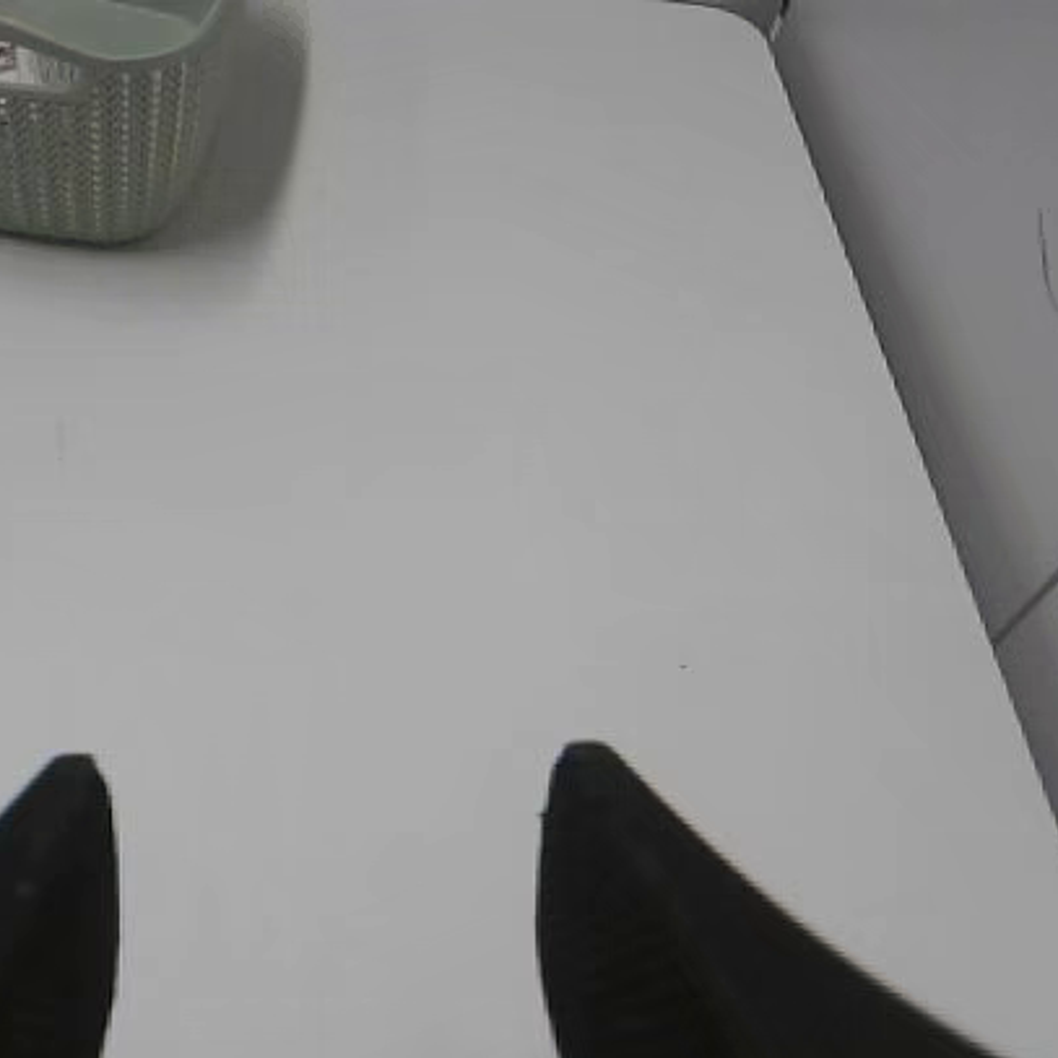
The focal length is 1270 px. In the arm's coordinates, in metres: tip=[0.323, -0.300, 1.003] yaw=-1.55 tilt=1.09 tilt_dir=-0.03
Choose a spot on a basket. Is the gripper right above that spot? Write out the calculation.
Basket: at (53, 118)
Going straight down, the gripper lands: below the image
Error right in the image ≈ -0.078 m
Error up in the image ≈ 0.345 m
Image right, in the arm's axes = (cos(yaw), sin(yaw)) = (cos(-1.55), sin(-1.55)) = (0.021, -1.000)
Image up, in the arm's axes = (-sin(yaw), cos(yaw)) = (1.000, 0.021)
Move = error right × image right + error up × image up = -0.078 × (0.021, -1.000) + 0.345 × (1.000, 0.021) = (0.343, 0.085) m
New position = tip + move = (0.323, -0.300) + (0.343, 0.085) = (0.666, -0.215) m
Length of the move = √(0.343² + 0.085²) = 0.353 m
Lined up (within 0.02 m)? 0.353 ≥ 0.02, so no
